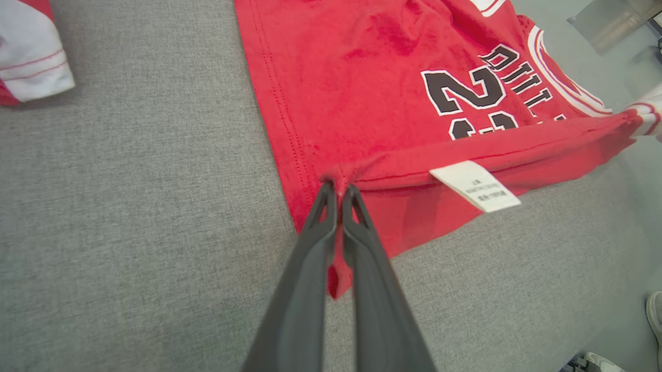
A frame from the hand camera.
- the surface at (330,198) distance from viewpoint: 93mm.
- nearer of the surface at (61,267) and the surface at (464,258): The surface at (61,267).
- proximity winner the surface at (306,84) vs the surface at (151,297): The surface at (151,297).
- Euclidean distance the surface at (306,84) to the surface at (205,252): 123mm.
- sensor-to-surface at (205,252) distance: 125mm.
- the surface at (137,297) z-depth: 111mm.
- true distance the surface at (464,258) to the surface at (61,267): 222mm.
